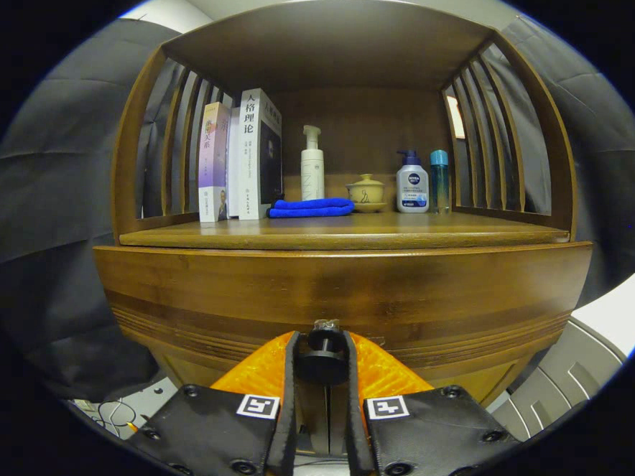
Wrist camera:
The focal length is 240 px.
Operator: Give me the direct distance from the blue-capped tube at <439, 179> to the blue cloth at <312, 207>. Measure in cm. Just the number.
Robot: 26.0
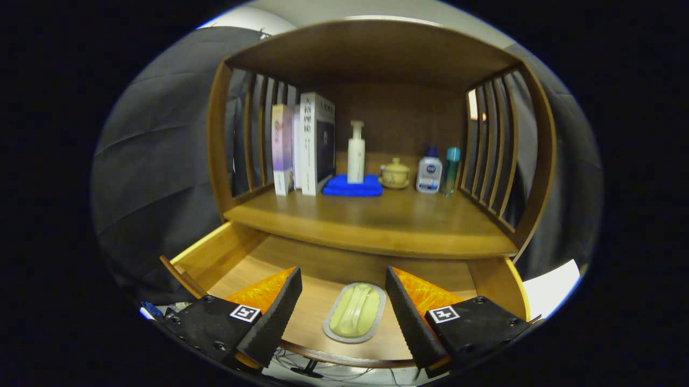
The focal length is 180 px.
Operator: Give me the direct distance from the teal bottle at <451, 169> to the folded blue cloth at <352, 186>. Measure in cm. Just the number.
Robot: 26.4
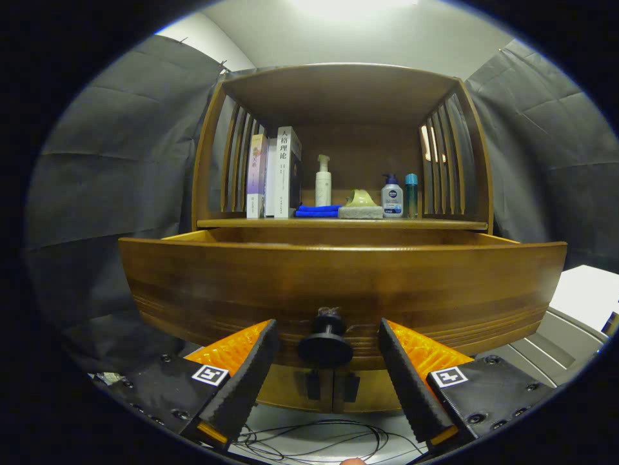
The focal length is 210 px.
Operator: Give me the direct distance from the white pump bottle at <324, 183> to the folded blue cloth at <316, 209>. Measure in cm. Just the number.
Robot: 10.6
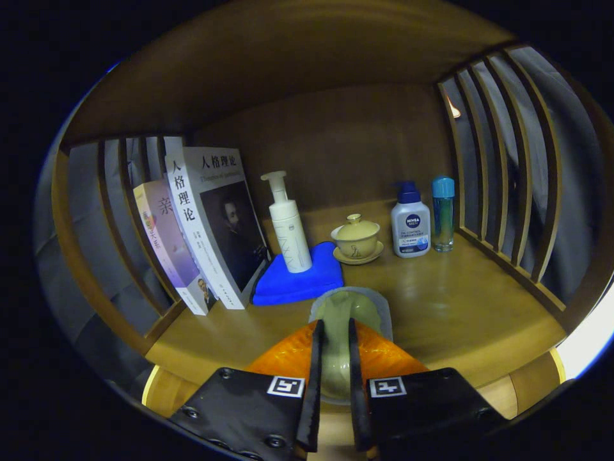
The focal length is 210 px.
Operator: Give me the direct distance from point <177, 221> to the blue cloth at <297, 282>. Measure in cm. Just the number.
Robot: 20.8
